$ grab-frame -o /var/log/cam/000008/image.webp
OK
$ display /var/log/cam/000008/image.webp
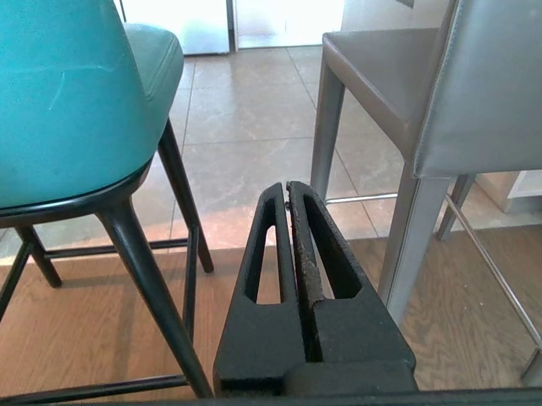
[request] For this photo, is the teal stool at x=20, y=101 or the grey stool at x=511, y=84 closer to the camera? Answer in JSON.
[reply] {"result": "teal stool"}
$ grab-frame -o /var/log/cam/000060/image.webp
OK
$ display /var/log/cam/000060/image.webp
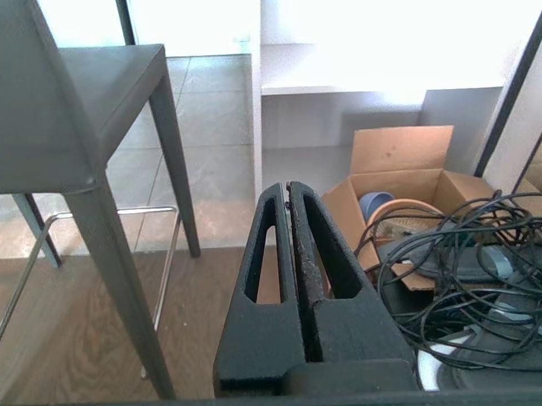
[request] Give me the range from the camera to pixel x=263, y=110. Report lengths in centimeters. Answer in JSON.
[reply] {"result_cm": 114.6}
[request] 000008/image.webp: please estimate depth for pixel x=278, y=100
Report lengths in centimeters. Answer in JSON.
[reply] {"result_cm": 179.4}
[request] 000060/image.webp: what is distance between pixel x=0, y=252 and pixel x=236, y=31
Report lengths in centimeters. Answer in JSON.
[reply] {"result_cm": 191.2}
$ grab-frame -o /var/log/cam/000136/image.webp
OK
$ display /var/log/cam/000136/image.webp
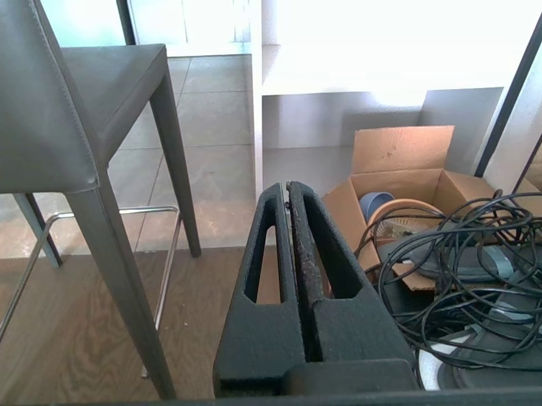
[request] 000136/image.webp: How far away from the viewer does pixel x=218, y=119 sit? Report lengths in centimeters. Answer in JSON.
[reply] {"result_cm": 167.8}
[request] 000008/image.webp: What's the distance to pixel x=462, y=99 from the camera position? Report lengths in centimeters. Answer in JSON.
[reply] {"result_cm": 33.2}
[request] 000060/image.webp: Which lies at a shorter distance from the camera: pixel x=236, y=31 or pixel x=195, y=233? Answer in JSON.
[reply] {"result": "pixel x=195, y=233"}
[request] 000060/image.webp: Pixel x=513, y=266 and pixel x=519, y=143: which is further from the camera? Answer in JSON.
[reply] {"result": "pixel x=519, y=143"}
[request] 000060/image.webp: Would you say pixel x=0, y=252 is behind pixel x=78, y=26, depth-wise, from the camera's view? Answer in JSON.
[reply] {"result": false}
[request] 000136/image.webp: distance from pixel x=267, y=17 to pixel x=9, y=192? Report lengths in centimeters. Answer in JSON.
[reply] {"result_cm": 82.4}
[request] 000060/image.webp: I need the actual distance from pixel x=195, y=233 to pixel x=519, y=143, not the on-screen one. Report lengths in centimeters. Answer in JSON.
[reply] {"result_cm": 78.5}
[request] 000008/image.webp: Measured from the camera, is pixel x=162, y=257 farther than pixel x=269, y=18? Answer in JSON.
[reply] {"result": false}
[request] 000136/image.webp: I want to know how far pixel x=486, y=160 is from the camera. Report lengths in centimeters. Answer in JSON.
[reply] {"result_cm": 92.6}
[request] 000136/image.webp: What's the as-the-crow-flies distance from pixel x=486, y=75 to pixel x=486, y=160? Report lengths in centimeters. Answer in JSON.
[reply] {"result_cm": 21.7}
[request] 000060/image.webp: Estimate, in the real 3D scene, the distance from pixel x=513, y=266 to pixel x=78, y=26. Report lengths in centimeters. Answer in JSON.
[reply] {"result_cm": 251.9}
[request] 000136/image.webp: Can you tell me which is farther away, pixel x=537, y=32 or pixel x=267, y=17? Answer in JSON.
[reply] {"result": "pixel x=267, y=17"}
